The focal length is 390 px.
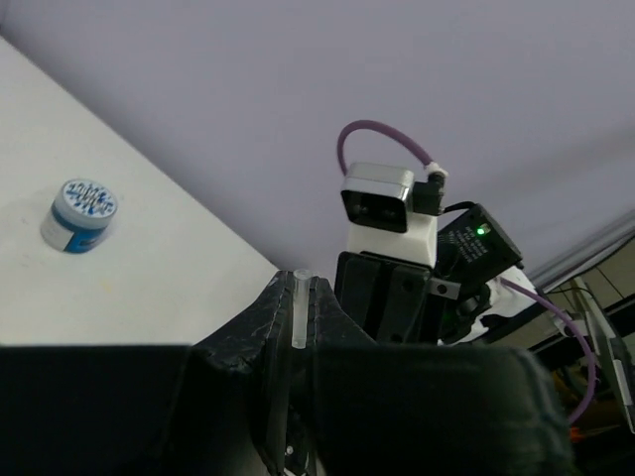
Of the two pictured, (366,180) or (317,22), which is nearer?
(366,180)

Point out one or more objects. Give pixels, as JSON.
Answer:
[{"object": "short clear pen cap", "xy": [296, 308]}]

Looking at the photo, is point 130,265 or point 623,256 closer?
point 130,265

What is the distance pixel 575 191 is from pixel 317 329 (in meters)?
0.704

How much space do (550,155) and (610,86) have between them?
0.385 ft

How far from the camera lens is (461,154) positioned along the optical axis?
2.114 feet

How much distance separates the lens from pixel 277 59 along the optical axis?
2.062ft

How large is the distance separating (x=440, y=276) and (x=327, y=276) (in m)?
0.513

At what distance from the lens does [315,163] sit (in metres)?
0.699

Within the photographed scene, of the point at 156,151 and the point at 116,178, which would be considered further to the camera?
the point at 156,151

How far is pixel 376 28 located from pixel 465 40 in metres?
0.132

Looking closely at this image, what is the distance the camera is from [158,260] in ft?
1.864

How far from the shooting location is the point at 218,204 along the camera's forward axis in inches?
30.12

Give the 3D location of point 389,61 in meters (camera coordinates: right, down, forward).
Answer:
(0.111, -0.279, 0.601)

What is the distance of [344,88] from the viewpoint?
63.3cm

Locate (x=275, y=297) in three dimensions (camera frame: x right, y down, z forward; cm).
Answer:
(-1.3, 1.7, 11.6)

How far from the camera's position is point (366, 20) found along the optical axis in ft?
1.906

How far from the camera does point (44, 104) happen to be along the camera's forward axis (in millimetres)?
608
